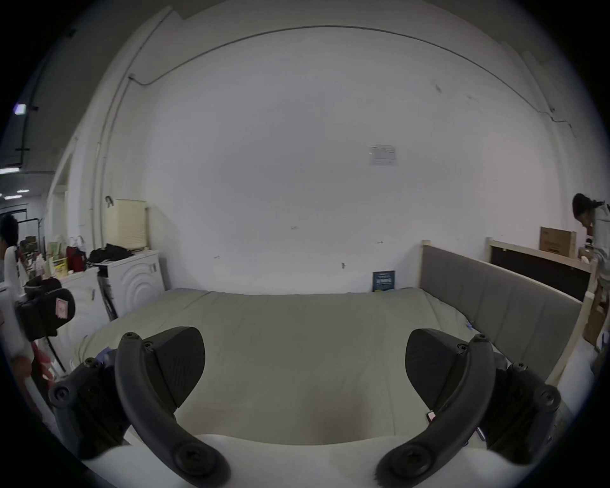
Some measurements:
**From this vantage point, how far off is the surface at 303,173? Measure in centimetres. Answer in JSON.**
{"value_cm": 120}

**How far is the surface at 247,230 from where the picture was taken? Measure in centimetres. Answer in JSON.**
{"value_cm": 128}

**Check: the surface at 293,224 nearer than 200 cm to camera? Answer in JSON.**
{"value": true}

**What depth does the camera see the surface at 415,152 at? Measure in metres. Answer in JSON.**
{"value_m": 1.09}

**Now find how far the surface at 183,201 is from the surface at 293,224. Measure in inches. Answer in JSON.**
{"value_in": 39}

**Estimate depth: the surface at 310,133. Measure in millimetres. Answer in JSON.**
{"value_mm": 1154}

